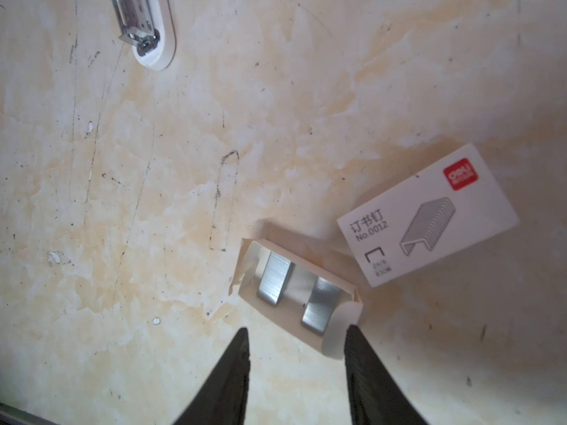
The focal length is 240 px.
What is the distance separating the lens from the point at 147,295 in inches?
6.98

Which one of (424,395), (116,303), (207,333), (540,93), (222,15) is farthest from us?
(116,303)

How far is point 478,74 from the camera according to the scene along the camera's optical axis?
0.283ft

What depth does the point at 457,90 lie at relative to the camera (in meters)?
0.089

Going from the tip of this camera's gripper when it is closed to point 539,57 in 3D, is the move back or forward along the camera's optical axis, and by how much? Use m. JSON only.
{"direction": "back", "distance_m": 0.017}

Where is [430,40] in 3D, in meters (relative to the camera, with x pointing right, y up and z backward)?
(0.059, 0.065, -0.091)

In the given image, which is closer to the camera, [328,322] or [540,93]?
[540,93]

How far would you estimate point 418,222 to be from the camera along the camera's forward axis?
86mm

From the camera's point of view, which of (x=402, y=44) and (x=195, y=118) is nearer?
(x=402, y=44)

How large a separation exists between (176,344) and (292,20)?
0.651ft

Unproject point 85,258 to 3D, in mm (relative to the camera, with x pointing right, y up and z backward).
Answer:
(-161, -35, -204)

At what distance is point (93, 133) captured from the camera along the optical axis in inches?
7.26

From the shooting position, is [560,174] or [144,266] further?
[144,266]

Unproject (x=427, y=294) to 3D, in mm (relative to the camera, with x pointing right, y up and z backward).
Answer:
(63, -34, -101)

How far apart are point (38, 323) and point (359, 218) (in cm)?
32.3

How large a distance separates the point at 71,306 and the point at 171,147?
0.574ft

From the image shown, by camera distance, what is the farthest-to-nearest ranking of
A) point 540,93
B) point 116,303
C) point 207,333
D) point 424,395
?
point 116,303
point 207,333
point 424,395
point 540,93

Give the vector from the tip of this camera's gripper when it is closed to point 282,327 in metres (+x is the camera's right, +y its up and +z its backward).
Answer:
(-0.004, -0.006, -0.027)

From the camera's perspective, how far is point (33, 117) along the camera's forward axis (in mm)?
215

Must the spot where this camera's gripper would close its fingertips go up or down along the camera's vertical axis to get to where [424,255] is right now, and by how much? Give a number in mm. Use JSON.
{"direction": "up", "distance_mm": 34}

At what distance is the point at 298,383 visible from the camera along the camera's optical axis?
0.133m

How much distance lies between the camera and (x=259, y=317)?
139mm

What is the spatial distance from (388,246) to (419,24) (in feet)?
0.279

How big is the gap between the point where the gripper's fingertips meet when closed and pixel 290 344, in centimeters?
4.2

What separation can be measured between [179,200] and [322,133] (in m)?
0.099

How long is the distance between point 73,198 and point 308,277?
20.5 cm

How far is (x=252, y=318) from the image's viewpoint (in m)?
0.141
